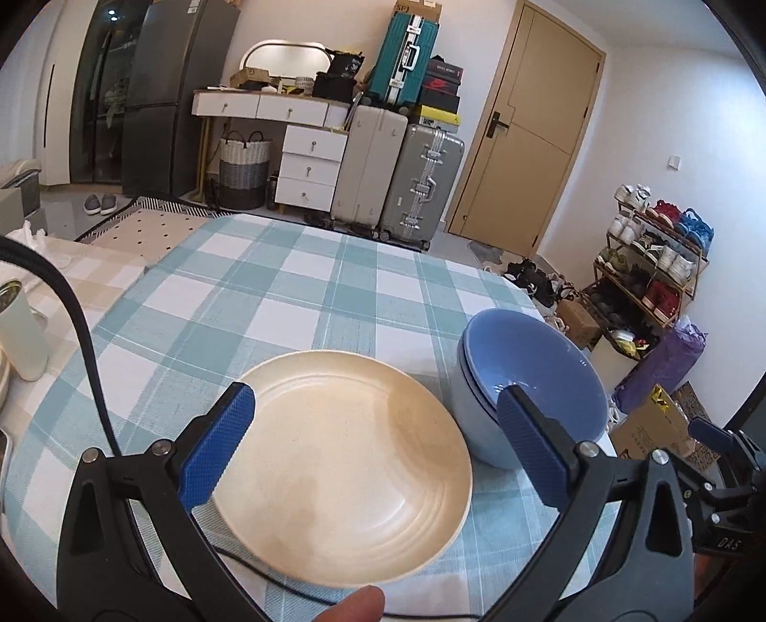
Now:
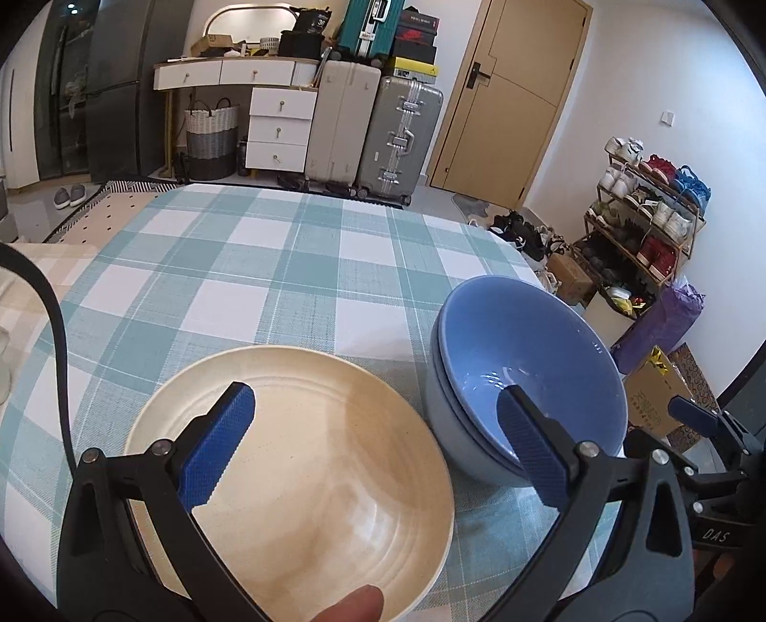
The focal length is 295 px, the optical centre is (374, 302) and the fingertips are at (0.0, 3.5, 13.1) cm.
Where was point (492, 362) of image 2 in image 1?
[499, 377]
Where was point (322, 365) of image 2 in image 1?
[369, 368]
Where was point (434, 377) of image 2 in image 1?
[462, 380]
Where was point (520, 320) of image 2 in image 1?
[525, 345]
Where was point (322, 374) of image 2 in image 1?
[369, 376]
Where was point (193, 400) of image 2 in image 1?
[262, 389]
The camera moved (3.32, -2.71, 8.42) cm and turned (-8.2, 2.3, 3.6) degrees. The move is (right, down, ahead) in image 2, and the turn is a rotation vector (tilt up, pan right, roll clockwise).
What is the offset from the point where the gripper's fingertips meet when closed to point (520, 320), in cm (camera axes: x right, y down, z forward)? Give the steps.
In image 1: (525, 345)
Lens distortion: too large to triangulate
Estimated depth ≈ 30.6 cm
Right of the camera ≈ 16.7 cm
Down from the camera ≈ 2.0 cm
Offset = (right, down, depth) − fingertips = (16.7, 2.0, 30.6) − (0.0, 3.5, 13.1) = (16.7, -1.5, 17.5) cm
Between the fingers? no
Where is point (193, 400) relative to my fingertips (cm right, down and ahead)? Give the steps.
In image 1: (262, 389)
Lens distortion: too large to triangulate
Estimated depth ≈ 21.7 cm
Right of the camera ≈ -16.1 cm
Down from the camera ≈ 8.8 cm
Offset = (right, down, depth) − fingertips = (-16.1, 8.8, 21.7) − (0.0, 3.5, 13.1) = (-16.1, 5.3, 8.6) cm
Between the fingers? no
